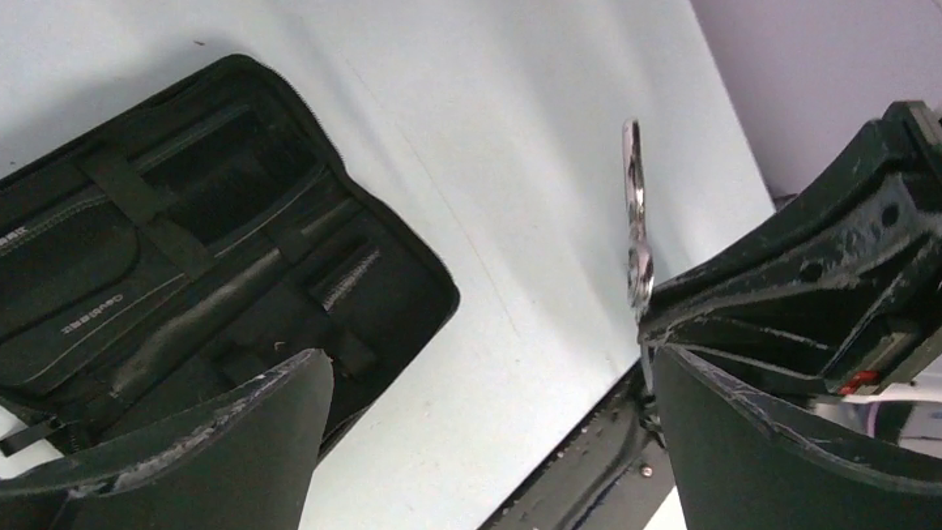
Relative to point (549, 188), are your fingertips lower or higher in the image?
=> lower
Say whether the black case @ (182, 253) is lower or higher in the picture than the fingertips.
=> higher
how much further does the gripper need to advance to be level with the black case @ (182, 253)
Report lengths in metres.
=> 0.133
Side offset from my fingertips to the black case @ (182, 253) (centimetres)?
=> left by 17.2
